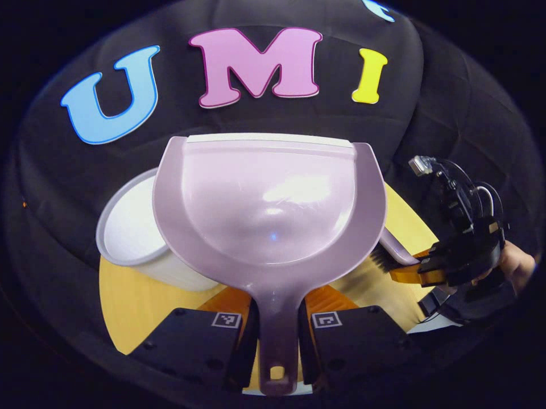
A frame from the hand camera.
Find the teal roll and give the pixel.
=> can't see any teal roll
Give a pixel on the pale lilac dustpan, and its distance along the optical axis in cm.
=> column 270, row 210, 15.8 cm
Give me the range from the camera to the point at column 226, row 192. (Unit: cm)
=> 15.6 cm
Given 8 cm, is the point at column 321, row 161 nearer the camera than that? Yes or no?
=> no
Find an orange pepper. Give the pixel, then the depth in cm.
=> not visible
